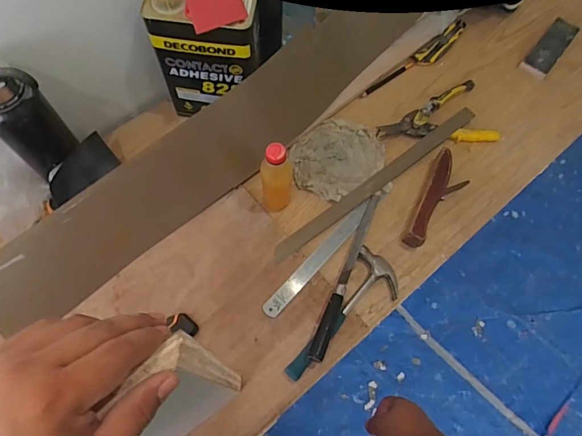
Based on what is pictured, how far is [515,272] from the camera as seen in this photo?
1370mm

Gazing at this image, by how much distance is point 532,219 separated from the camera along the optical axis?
1.44 meters

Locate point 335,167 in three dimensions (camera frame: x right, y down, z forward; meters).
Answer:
(0.083, -0.096, 0.792)

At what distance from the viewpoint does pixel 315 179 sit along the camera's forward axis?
0.79 m

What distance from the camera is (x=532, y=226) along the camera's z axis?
56.36 inches

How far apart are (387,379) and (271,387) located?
0.70 m

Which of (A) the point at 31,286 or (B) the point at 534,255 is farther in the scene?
(B) the point at 534,255

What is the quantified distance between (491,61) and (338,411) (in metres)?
0.97

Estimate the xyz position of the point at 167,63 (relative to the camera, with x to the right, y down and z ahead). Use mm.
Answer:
(-205, -256, 698)

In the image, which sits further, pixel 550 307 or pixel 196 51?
pixel 550 307

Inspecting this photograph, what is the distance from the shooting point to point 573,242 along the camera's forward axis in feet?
4.68

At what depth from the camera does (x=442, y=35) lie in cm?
92.0

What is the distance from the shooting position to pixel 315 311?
2.278 feet

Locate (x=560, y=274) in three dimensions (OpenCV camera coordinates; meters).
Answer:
(0.869, 0.181, 1.359)

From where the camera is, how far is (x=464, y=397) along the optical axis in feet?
3.97

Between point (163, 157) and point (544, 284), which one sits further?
point (544, 284)

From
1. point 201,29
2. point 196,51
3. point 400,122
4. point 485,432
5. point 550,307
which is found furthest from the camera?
point 550,307

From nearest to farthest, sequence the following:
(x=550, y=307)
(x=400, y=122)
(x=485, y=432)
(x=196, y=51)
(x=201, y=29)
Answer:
(x=201, y=29) < (x=196, y=51) < (x=400, y=122) < (x=485, y=432) < (x=550, y=307)

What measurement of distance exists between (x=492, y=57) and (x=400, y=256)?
515 millimetres

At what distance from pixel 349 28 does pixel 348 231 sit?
421 millimetres

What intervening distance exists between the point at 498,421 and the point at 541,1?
1093 mm

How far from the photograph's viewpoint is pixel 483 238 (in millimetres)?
1374

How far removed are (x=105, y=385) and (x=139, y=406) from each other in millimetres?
28
